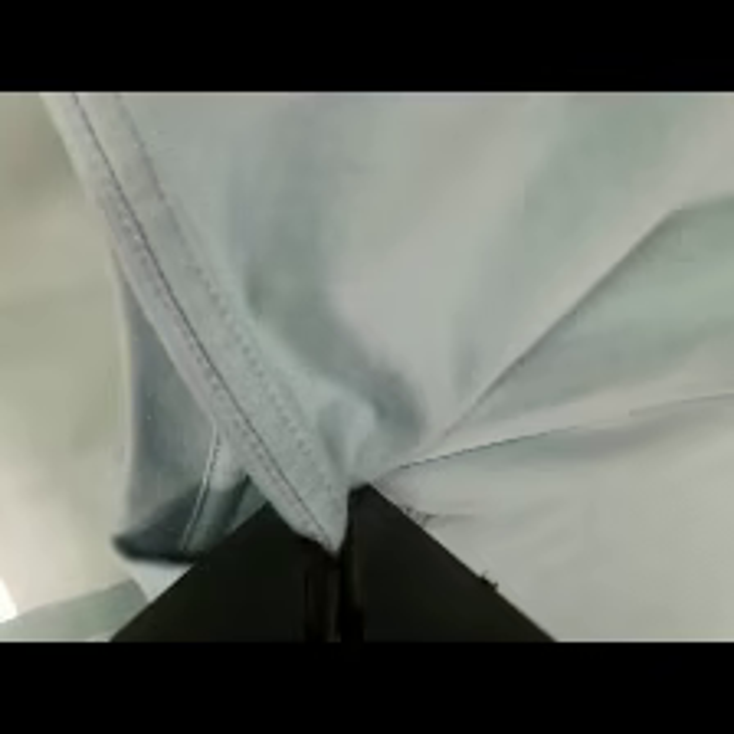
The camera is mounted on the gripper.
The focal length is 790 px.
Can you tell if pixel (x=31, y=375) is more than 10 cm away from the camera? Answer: Yes.
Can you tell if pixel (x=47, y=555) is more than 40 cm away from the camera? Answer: No.
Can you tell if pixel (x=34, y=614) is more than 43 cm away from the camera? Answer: No.
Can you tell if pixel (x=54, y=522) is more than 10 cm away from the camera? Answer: Yes.
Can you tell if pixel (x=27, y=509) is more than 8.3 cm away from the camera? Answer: Yes.
